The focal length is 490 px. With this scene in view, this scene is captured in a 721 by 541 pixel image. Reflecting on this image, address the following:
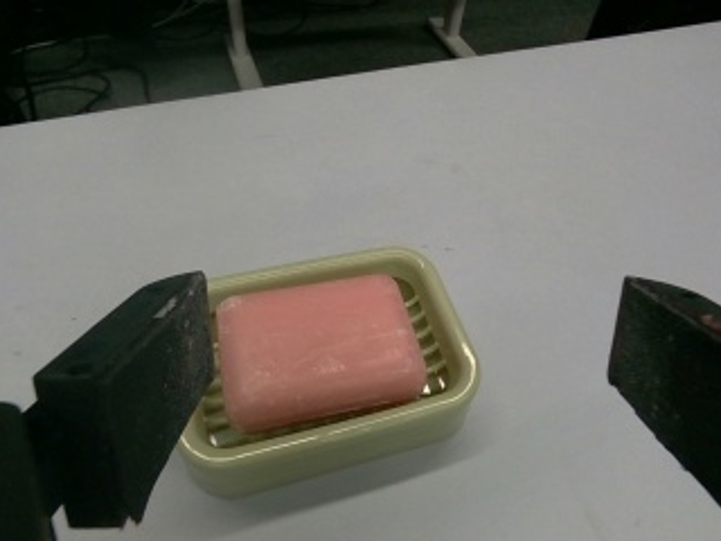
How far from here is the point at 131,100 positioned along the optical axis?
1401 millimetres

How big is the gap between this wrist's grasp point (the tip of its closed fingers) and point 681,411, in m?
0.057

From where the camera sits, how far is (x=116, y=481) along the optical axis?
6.5cm

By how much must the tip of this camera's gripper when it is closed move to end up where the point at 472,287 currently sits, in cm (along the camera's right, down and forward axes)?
(5.0, 0.2, 15.1)

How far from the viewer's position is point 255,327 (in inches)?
7.40

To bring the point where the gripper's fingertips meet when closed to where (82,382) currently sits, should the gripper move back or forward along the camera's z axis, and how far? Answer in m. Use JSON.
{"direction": "back", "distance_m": 0.052}

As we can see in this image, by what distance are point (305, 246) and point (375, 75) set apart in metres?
0.183

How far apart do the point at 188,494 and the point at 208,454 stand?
35mm

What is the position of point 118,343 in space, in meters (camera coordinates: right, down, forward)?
(-0.034, 0.010, 0.069)

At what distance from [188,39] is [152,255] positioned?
63.28 inches

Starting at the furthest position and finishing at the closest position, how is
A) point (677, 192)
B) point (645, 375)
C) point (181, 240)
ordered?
point (677, 192)
point (181, 240)
point (645, 375)

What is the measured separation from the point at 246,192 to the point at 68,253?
10.1 cm

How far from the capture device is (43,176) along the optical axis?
0.958 ft

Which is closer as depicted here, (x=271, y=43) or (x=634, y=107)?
(x=634, y=107)

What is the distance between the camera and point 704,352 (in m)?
0.072

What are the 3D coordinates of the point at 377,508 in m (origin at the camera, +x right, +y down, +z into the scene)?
(0.007, 0.095, 0.195)

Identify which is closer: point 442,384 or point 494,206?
point 442,384

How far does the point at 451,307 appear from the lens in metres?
0.217

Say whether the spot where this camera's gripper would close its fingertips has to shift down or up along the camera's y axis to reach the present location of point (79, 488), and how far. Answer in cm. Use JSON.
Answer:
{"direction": "down", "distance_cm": 2.1}

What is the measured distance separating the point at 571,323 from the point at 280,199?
0.177 metres

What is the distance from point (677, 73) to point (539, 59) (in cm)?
12.3

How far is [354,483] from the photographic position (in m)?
0.200

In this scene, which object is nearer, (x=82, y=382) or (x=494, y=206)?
(x=82, y=382)

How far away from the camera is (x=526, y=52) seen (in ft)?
1.384

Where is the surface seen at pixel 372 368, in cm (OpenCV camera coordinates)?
(0.5, 3.7, 18.4)

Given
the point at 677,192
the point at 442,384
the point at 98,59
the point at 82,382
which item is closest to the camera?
the point at 82,382

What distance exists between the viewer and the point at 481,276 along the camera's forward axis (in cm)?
27.0
